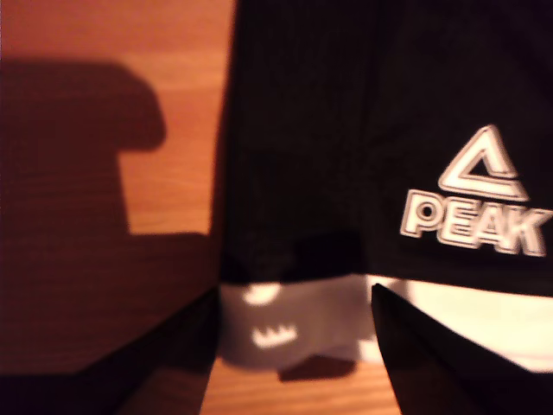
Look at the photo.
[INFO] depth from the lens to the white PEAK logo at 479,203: 136 mm
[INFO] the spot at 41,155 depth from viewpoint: 131 mm
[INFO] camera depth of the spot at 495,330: 147 mm
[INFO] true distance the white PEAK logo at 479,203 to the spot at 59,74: 146 mm
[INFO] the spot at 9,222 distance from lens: 136 mm
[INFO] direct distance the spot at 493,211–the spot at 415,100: 48 mm
